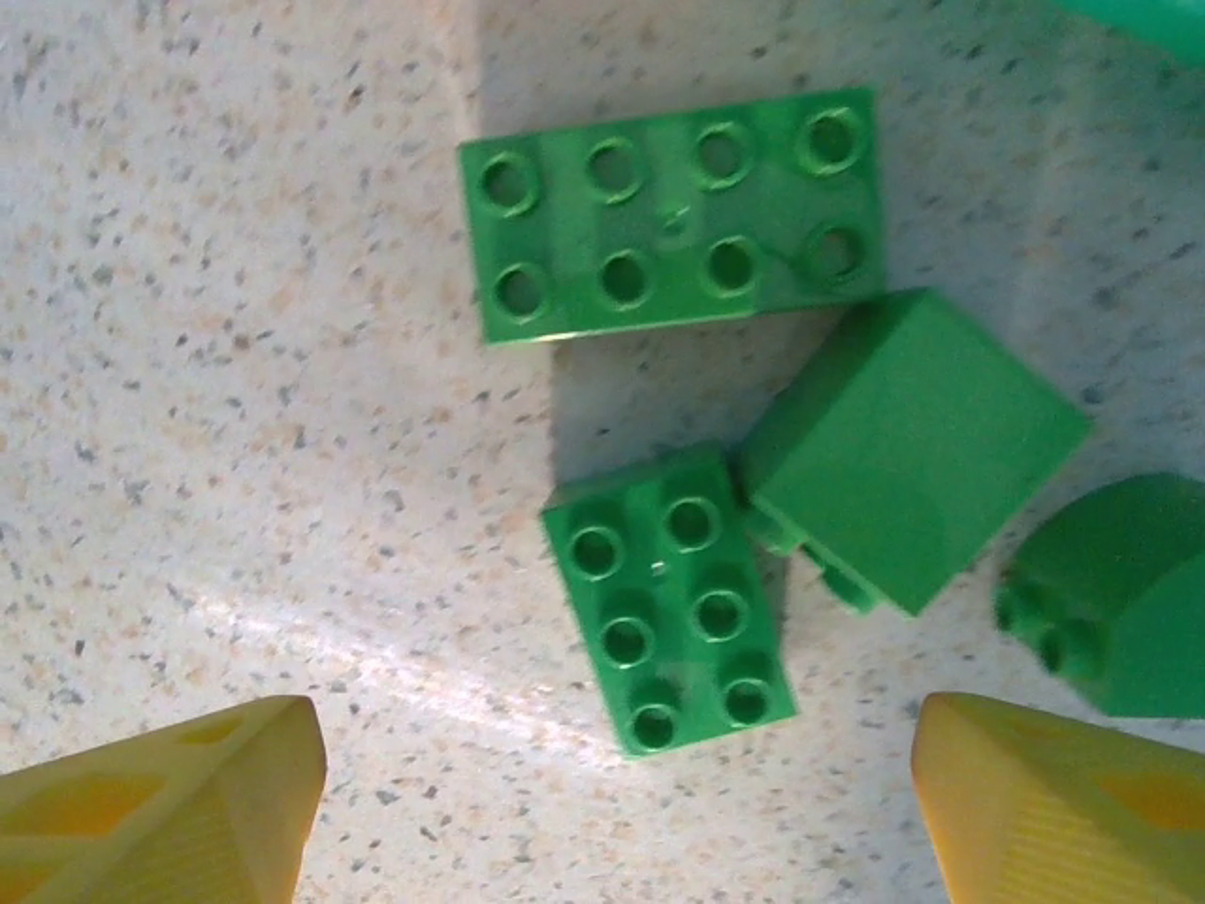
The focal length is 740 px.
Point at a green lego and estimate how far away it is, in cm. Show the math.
Location: (722, 211)
Opposite edges: (474, 247), (878, 192)
Size in the image = √((878 - 474)² + (247 - 192)²) = 408 px
Real size ≈ 6.2 cm
Depth = focal length · real size / size in the image = 740 · 6.2 / 408 = 11.2 cm
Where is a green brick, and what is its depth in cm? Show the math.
Location: (914, 434)
Opposite edges: (814, 558), (993, 342)
Size in the image = √((993 - 814)² + (558 - 342)²) = 281 px
Real size ≈ 4.0 cm
Depth = focal length · real size / size in the image = 740 · 4.0 / 281 = 10.5 cm
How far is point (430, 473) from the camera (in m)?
0.142
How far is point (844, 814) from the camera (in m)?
0.151
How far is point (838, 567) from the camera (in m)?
0.111
